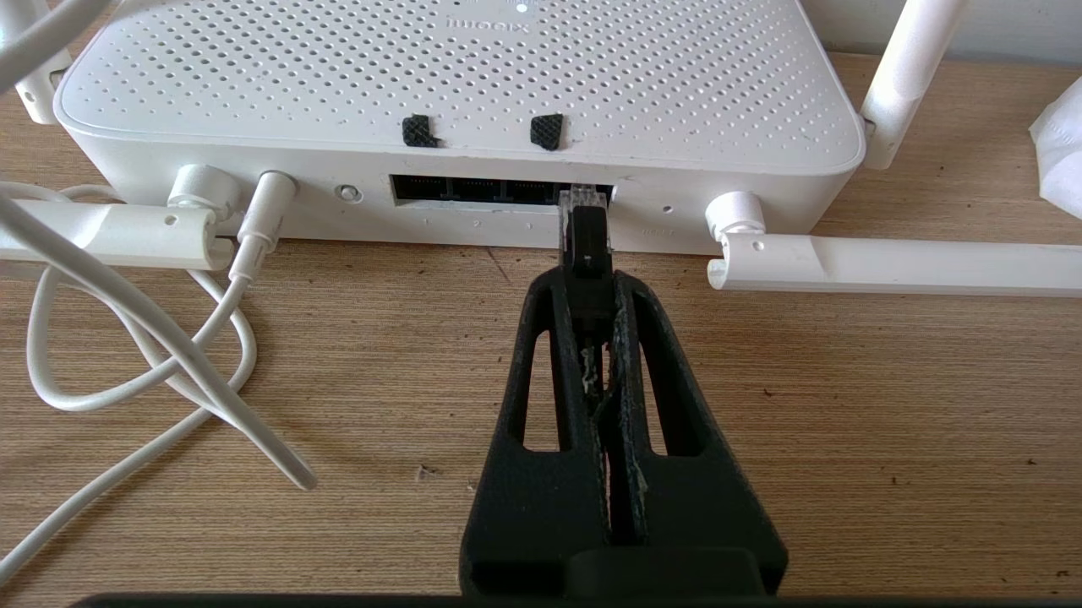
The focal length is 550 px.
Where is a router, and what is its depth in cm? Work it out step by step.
Location: (434, 108)
Edges: (64, 127), (864, 127)
Size in pixels = 864 - 64 = 800 px
True size ≈ 20.0 cm
Distance = focal length · true size / size in pixels = 550 · 20.0 / 800 = 13.8 cm
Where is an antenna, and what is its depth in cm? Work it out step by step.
Location: (922, 24)
Edges: (879, 65), (927, 88)
Size in pixels = √((927 - 879)² + (88 - 65)²) = 53 px
True size ≈ 1.4 cm
Distance = focal length · true size / size in pixels = 550 · 1.4 / 53 = 14.5 cm
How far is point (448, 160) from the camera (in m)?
0.131
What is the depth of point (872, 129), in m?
0.162
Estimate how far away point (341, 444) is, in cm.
12.5
